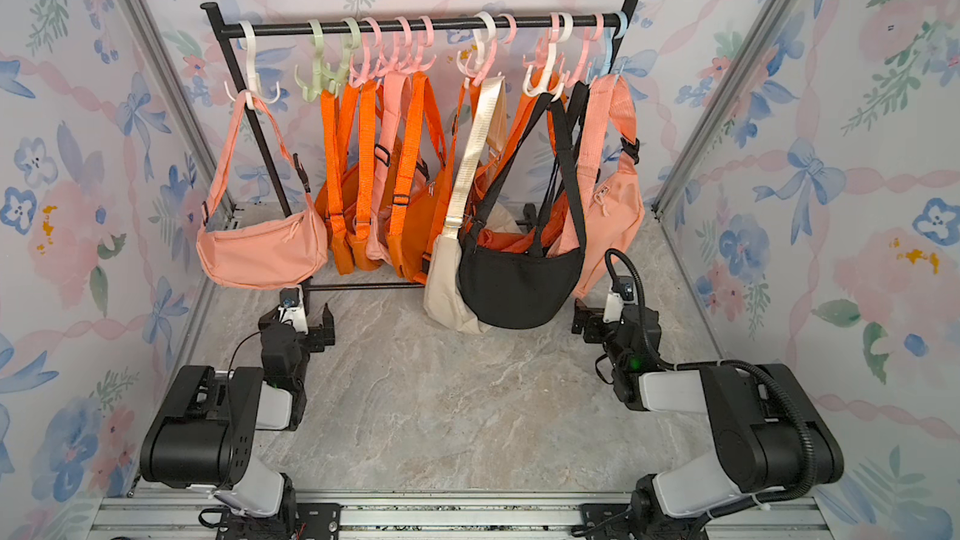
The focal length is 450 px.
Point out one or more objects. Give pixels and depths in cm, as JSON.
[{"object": "black crossbody bag front", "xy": [500, 288], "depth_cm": 96.5}, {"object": "beige crossbody bag", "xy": [443, 301], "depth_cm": 91.8}, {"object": "orange bags left cluster", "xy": [384, 199], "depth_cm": 87.2}]
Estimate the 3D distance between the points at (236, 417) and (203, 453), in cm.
4.3
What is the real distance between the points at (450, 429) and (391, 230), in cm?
39.6
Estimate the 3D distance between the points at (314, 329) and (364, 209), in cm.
24.3
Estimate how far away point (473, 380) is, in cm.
92.9
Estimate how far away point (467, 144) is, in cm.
77.8
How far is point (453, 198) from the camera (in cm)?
83.6
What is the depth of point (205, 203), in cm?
84.6
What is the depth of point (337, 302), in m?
1.045
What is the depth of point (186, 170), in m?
1.077
